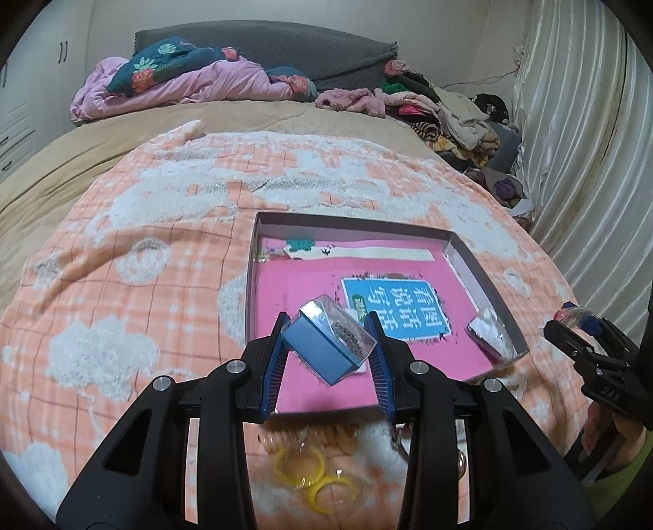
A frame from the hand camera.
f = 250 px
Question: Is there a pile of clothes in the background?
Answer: Yes, there is.

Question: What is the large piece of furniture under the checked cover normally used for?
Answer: Sleeping or resting

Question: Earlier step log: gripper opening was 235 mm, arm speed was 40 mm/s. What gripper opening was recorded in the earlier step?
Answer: 235 mm

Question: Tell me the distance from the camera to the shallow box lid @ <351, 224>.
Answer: Maybe 0.329 m.

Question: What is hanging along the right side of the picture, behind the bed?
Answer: It is a long, pale, pleated curtain.

